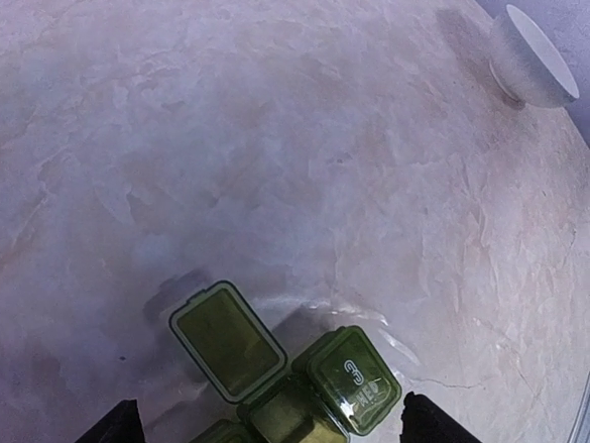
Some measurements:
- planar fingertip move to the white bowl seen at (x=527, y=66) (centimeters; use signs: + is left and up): [-24, +13]
